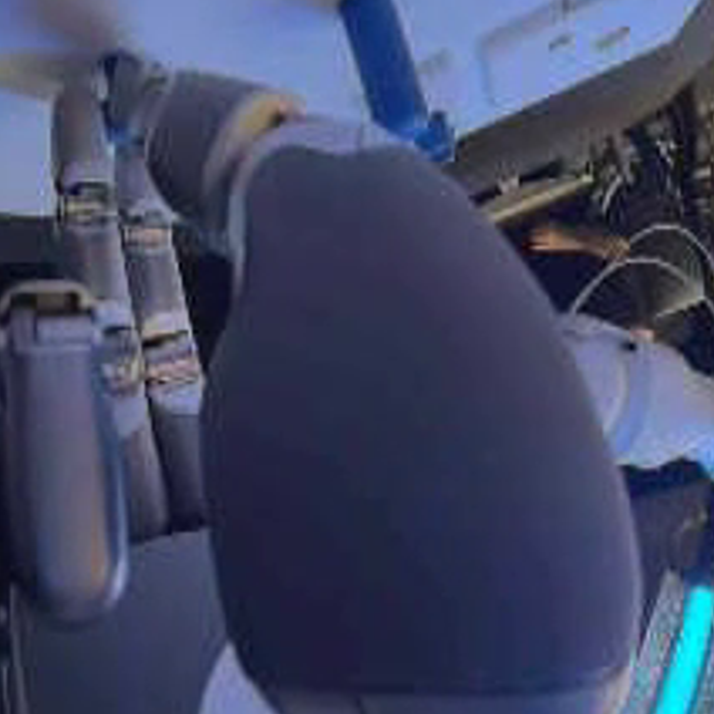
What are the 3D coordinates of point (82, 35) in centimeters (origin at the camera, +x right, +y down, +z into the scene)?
(-7.3, -7.0, 9.4)

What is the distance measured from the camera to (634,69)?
1.110 ft

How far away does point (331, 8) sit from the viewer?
0.435 ft

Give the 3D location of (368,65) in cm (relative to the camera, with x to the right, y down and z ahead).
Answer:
(0.6, -6.3, 11.4)

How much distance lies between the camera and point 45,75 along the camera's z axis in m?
0.100

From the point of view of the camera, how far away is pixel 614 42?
0.773 feet

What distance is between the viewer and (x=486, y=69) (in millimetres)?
221

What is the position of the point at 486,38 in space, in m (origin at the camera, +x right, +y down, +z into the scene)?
(0.068, -0.118, 0.195)

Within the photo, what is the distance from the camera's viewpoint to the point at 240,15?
118 millimetres

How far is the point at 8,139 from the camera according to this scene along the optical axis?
4.75 inches

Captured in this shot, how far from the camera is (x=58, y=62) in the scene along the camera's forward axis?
98mm

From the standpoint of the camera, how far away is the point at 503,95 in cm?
27.7
